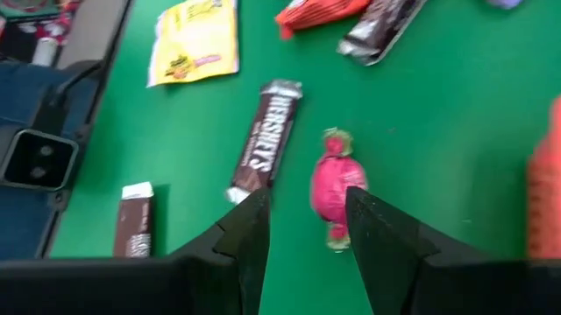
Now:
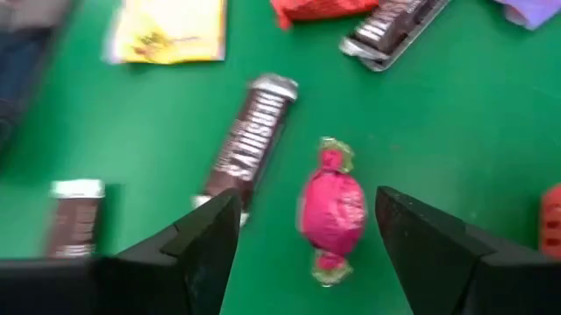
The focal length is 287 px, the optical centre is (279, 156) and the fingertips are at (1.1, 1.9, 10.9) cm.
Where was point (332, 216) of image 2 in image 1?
[337, 193]
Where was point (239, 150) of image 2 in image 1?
[257, 147]
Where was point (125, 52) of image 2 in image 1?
[159, 76]
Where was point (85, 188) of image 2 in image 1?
[140, 190]
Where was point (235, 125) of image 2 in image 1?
[252, 126]
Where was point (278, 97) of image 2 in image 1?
[285, 98]
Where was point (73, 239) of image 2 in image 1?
[133, 230]
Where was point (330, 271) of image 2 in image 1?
[340, 239]
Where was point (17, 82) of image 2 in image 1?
[79, 111]
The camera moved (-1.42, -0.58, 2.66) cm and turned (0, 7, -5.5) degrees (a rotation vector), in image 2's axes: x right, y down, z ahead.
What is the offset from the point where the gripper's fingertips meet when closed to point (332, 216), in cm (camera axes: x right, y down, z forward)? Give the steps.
Match in image 1: (337, 193)
Lens distortion: small
Corrected for the turn = (337, 193) rotated by (0, -7, 5.5) degrees = (298, 196)
Disparity in x = 298 - 332 = -34 px
Pixels from centre = 298 - 279 = 19 px
Depth = (focal length · move right - pixels from centre · move ahead) / disparity = (287 · (-1.42) - 19 · 2.66) / (-34) = (-407.54 - 50.54) / (-34) = -458.08 / (-34) = 13.5 cm
Right of the camera = (x - centre x) · depth / focal length = (332 - 279) · 13.5 / 287 = 2.5 cm
Down from the camera = (y - centre y) · depth / focal length = (216 - 156) · 13.5 / 287 = 2.8 cm
From the fingertips = (right, down, depth) - fingertips = (2.5, 2.8, 13.5) - (1.1, 1.9, 10.9) = (1.4, 0.9, 2.6) cm
If I closed now, would that point be between the fingertips? no
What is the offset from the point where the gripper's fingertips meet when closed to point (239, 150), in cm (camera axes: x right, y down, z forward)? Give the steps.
Match in image 1: (257, 147)
Lens distortion: small
Corrected for the turn = (257, 147) rotated by (0, -7, 5.5) degrees = (222, 143)
Disparity in x = 222 - 239 = -17 px
Pixels from centre = 222 - 279 = -57 px
Depth = (focal length · move right - pixels from centre · move ahead) / disparity = (287 · (-1.42) - (-57) · 2.66) / (-17) = (-407.54 - (-151.62)) / (-17) = -255.92 / (-17) = 15.1 cm
Right of the camera = (x - centre x) · depth / focal length = (239 - 279) · 15.1 / 287 = -2.1 cm
Down from the camera = (y - centre y) · depth / focal length = (150 - 156) · 15.1 / 287 = -0.3 cm
From the fingertips = (right, down, depth) - fingertips = (-2.1, -0.3, 15.1) - (1.1, 1.9, 10.9) = (-3.2, -2.2, 4.2) cm
If I closed now, would that point be between the fingertips? no
